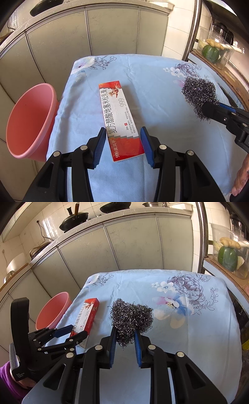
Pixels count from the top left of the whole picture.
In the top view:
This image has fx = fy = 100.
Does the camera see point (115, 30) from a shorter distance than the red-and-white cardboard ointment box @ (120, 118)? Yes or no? No.
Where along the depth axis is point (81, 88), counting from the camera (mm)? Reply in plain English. Relative to the camera, point (81, 88) sits at a depth of 201 mm.
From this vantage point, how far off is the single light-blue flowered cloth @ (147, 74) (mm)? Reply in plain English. The camera sees the single light-blue flowered cloth @ (147, 74) at a depth of 237 mm.
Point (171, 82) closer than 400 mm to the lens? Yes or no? Yes.
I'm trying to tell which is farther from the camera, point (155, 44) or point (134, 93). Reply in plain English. From the camera's viewpoint, the farther of point (155, 44) and point (134, 93) is point (155, 44).
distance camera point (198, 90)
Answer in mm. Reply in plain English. From the look of it, point (198, 90) is 103 mm from the camera.
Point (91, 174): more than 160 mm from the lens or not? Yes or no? No.
